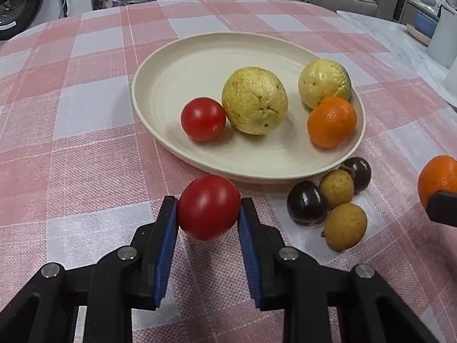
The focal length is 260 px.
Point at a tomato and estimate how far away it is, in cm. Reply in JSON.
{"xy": [209, 207], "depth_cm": 10.8}
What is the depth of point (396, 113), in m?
0.236
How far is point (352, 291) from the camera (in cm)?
6.1
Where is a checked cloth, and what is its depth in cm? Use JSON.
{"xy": [48, 143], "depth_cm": 18.3}
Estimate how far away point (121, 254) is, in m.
0.078
